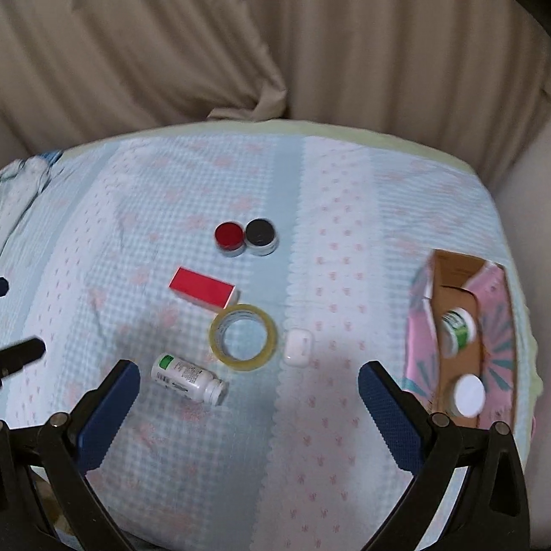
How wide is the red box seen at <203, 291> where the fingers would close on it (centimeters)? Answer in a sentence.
The width of the red box seen at <203, 291> is 4.5 cm.

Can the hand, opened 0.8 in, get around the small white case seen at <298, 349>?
no

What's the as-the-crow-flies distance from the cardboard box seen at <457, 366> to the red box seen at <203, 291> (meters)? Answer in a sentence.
The distance from the cardboard box seen at <457, 366> to the red box seen at <203, 291> is 0.456 m.

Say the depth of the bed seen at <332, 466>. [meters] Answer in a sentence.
The bed seen at <332, 466> appears at a camera distance of 0.296 m.

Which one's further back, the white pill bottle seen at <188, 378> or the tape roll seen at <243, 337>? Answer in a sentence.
Between the white pill bottle seen at <188, 378> and the tape roll seen at <243, 337>, the greater distance from the camera belongs to the tape roll.

